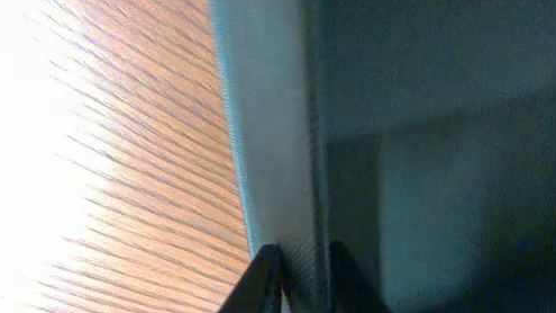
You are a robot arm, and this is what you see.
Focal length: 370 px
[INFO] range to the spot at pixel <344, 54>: 12.3 centimeters.
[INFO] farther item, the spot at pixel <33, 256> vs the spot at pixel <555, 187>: The spot at pixel <555, 187>.
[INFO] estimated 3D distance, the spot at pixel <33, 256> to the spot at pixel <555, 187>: 23.8 centimeters.
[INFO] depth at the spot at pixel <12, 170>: 11.7 centimeters.
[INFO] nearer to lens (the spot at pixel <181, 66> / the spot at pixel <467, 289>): The spot at pixel <181, 66>.
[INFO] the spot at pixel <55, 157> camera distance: 11.8 centimeters.
